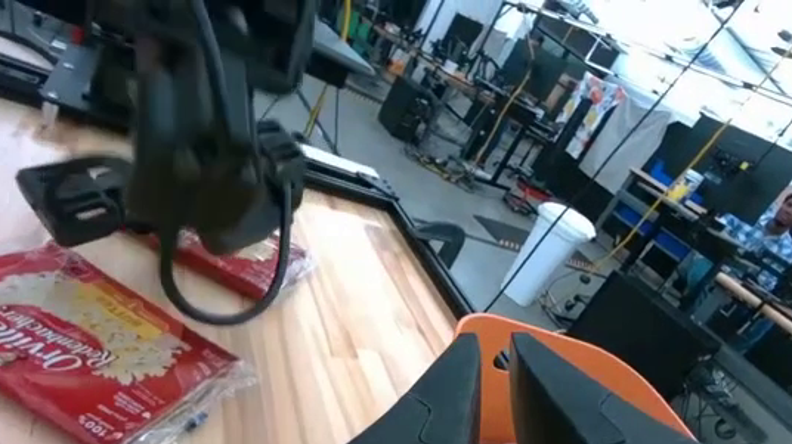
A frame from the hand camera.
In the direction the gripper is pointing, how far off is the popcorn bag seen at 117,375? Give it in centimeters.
14.9cm more.
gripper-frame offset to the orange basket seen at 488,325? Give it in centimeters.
You'd move 1.4cm right, 9.9cm down and 20.3cm forward.
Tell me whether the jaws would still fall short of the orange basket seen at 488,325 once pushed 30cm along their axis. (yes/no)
No.
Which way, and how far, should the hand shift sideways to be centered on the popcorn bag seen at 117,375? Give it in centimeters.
For the popcorn bag seen at 117,375: 21.3cm left.
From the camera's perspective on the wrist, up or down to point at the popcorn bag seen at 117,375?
Move the hand down.
